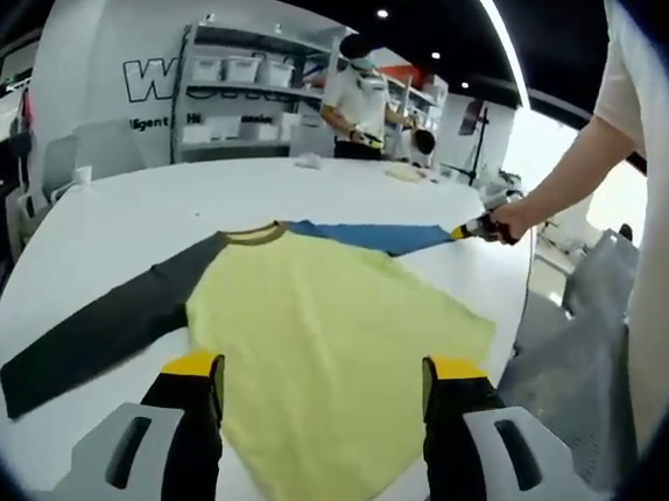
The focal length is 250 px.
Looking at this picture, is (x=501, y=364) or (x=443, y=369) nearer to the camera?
(x=443, y=369)

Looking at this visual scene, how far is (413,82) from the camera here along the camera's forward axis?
3.99 m

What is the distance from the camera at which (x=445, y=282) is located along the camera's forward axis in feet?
1.35

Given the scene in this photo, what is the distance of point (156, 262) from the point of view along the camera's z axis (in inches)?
12.16

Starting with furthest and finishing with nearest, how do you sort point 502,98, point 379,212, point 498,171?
1. point 502,98
2. point 498,171
3. point 379,212

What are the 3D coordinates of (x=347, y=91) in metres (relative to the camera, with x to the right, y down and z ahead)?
(0.097, -1.028, 1.366)

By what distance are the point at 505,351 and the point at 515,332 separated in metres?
0.06

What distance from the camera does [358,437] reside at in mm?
167

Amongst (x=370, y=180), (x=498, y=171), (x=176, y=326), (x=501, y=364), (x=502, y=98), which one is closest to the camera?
(x=176, y=326)

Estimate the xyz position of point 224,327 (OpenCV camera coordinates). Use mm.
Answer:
(-118, 84, 240)

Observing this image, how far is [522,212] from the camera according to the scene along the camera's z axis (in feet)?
1.28

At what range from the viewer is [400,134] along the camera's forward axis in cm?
220.5

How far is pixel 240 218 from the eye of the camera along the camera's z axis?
490 millimetres

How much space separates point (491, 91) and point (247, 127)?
5.16m

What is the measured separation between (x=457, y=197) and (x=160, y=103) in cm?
266.5

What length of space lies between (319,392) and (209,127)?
2223mm

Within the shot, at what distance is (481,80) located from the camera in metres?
3.68

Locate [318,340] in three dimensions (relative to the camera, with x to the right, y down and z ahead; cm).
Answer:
(-1.7, 9.9, 25.9)

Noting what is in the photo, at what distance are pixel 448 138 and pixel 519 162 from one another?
1719 millimetres

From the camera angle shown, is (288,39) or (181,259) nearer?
(181,259)

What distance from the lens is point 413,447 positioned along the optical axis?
16.0 cm

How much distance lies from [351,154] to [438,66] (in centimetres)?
441.6

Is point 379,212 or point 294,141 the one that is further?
point 294,141
